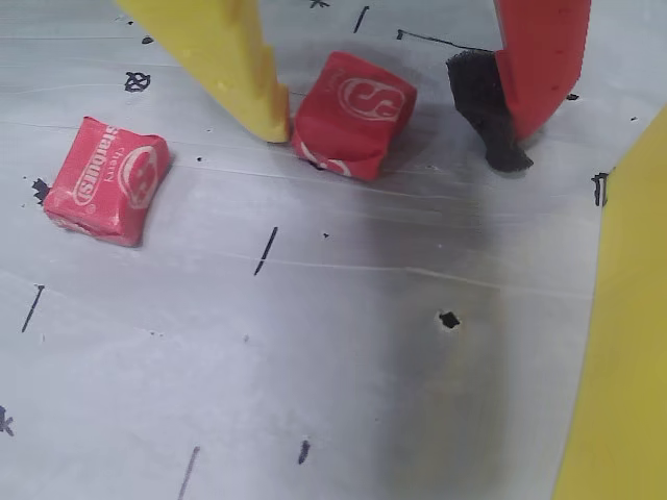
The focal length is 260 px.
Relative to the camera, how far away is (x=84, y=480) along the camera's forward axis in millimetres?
97
